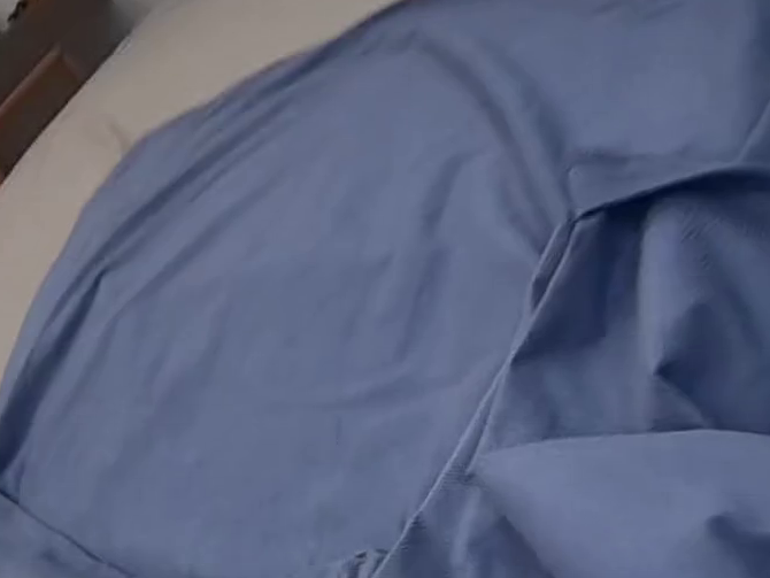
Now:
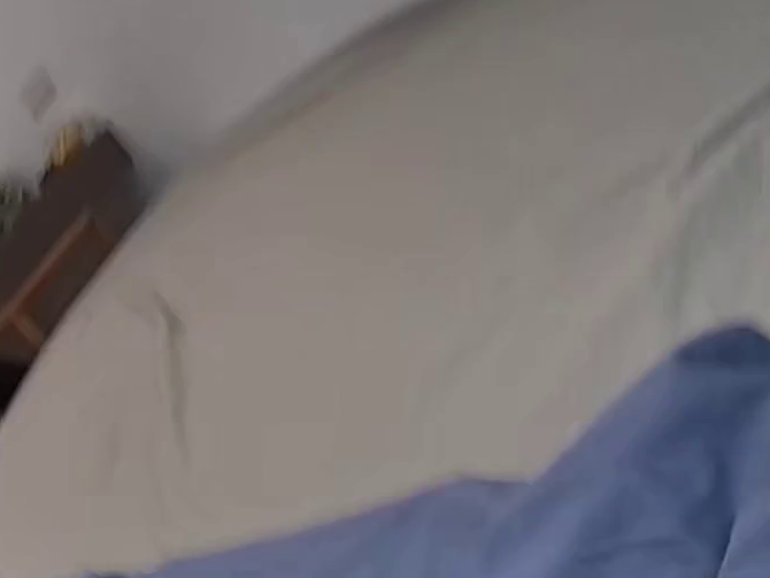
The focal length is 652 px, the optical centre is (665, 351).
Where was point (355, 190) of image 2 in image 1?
[340, 12]
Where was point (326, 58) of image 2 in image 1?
out of view
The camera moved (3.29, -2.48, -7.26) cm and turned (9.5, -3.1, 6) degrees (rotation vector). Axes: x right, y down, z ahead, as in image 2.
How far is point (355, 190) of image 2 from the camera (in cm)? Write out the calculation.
Match in image 1: (340, 12)
Lens distortion: too large to triangulate
Depth ≈ 69.1 cm
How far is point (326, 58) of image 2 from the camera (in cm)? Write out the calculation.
Match in image 1: out of view, so can't triangulate
Depth ≈ 135.8 cm
